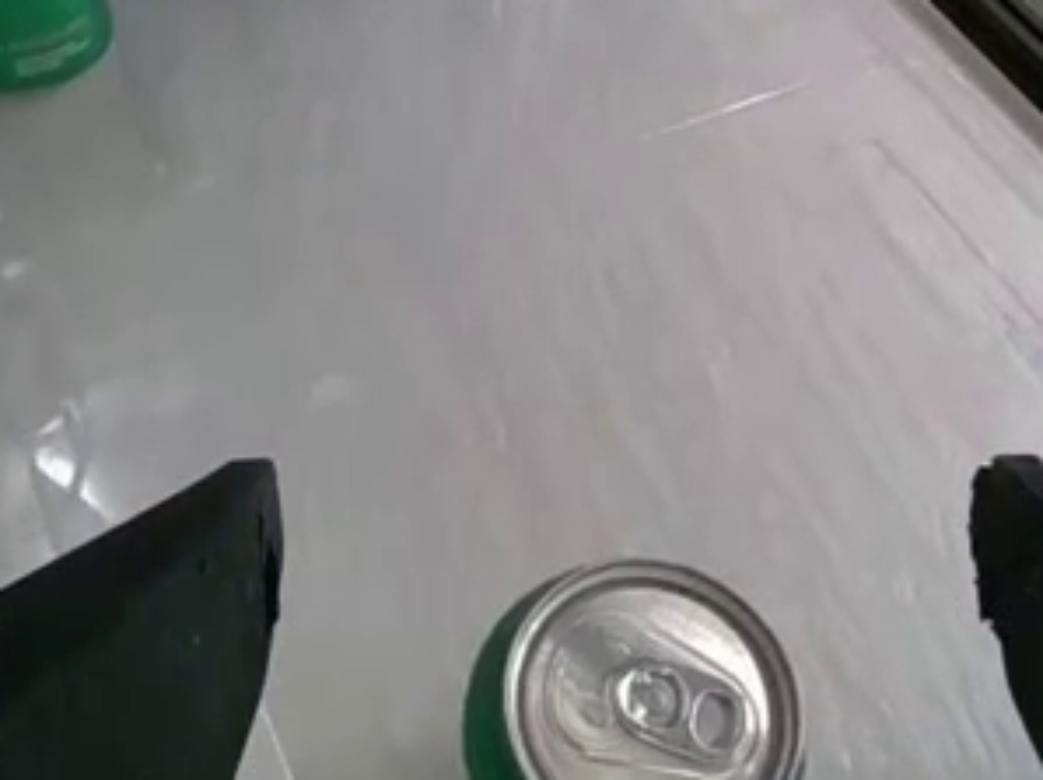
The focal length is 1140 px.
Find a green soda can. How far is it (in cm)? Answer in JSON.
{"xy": [635, 704], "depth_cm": 20.4}
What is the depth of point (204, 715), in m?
0.087
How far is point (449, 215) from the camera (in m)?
0.425
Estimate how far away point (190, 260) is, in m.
0.400
